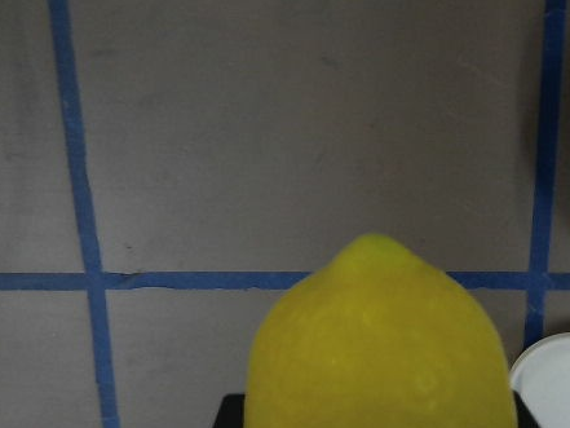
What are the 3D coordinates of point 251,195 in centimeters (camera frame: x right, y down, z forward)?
(-1.7, -0.9, 31.0)

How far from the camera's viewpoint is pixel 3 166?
12.53 inches

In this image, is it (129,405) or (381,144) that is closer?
(381,144)

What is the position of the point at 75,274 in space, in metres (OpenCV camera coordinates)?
(-0.113, 0.033, 0.332)

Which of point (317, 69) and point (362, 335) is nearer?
point (362, 335)

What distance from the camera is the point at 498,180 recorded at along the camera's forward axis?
0.972 feet

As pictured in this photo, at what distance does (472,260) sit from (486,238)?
0.045 feet

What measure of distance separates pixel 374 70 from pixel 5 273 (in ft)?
0.736

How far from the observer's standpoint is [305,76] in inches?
11.45

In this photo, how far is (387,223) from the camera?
1.010 ft

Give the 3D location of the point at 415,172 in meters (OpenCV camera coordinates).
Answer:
(0.066, -0.021, 0.299)

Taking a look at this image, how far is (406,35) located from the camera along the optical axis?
0.922 feet

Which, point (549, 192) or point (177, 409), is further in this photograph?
point (177, 409)

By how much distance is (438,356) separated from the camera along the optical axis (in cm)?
12.0

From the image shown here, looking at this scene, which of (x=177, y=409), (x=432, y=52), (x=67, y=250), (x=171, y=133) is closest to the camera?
(x=432, y=52)

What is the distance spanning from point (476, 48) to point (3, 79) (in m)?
0.232

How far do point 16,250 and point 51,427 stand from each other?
0.110 meters

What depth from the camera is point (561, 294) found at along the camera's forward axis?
1.017 feet

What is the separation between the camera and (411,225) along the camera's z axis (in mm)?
307

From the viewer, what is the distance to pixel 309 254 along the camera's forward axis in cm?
31.7

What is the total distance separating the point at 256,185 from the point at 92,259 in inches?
3.88

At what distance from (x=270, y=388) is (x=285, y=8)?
8.07 inches

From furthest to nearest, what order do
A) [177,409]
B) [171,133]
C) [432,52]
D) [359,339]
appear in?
1. [177,409]
2. [171,133]
3. [432,52]
4. [359,339]
